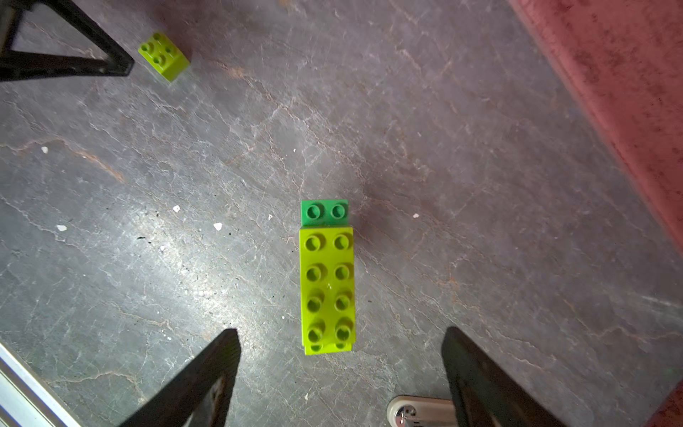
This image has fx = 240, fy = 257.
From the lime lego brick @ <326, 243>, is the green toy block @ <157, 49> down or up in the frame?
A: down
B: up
B
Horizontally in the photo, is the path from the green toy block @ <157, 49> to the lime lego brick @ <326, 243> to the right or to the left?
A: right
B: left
A
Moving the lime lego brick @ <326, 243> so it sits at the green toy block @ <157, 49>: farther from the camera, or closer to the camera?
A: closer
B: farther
B
